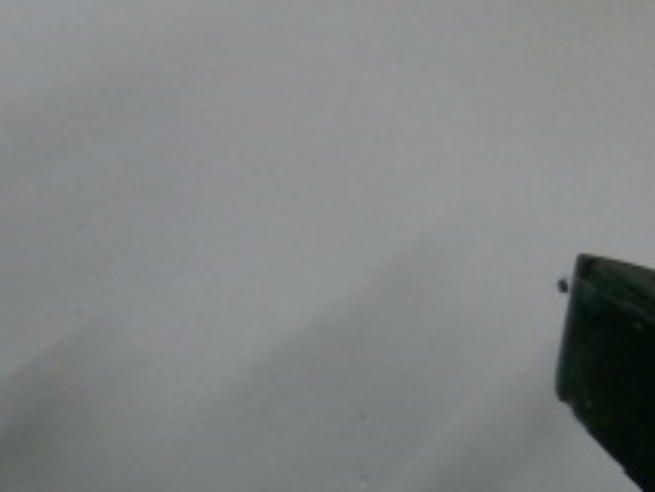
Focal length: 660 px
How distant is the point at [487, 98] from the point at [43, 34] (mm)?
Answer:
106 mm
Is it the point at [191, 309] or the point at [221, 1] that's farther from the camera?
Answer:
the point at [221, 1]
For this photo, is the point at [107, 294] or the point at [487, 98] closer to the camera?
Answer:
the point at [107, 294]
